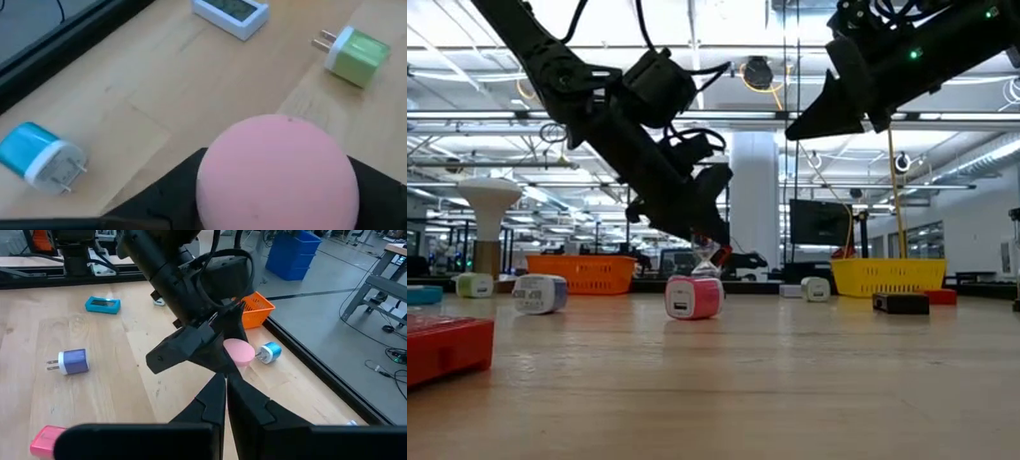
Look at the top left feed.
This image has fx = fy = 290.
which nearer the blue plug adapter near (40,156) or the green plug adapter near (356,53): The blue plug adapter
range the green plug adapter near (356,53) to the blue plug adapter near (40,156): 0.20 meters
